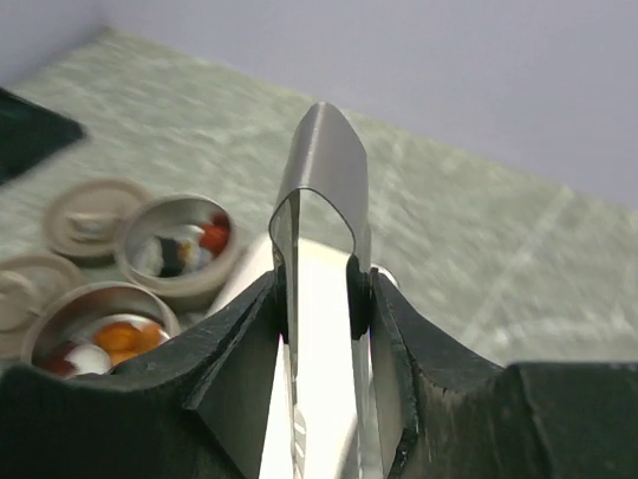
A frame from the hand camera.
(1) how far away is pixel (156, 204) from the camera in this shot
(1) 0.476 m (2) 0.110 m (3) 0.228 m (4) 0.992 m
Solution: (1)
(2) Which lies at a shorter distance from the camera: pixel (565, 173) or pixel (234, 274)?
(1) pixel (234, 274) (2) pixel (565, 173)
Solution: (1)
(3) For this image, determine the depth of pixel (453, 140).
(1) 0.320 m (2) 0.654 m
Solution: (2)
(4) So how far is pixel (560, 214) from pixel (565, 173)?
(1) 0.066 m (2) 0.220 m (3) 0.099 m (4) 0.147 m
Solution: (1)
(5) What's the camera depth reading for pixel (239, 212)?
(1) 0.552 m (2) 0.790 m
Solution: (1)
